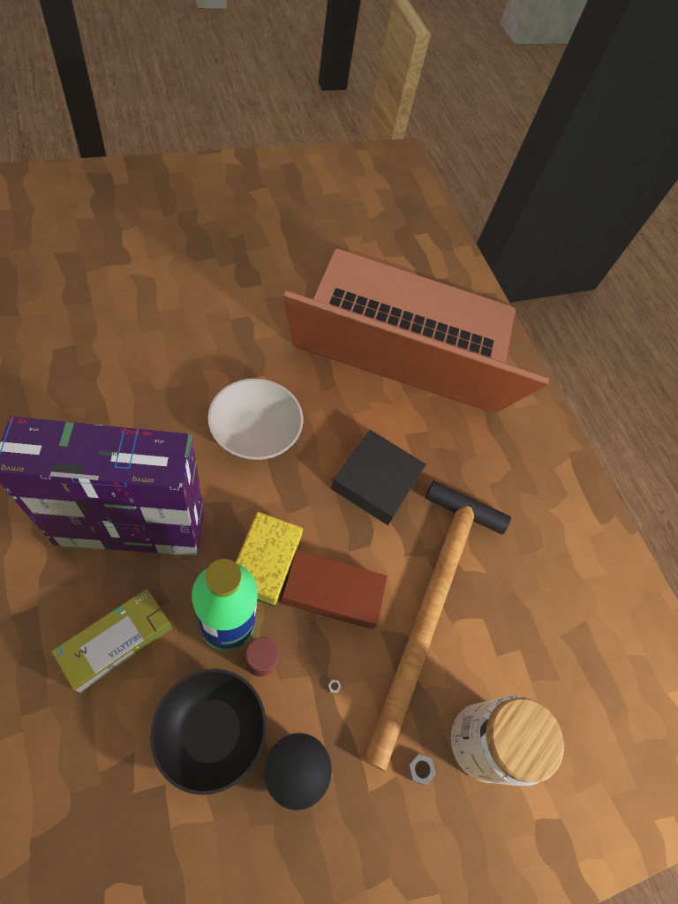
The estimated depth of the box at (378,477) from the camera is 73.7 centimeters.
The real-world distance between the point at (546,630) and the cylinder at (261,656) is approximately 35.4 centimeters.
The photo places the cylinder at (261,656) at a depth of 59.7 centimeters.
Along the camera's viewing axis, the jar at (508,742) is 53.2 centimeters out.
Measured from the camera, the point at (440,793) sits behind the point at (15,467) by 10.5 centimeters.
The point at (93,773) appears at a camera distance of 56.8 centimeters.
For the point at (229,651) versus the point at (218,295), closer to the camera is the point at (229,651).
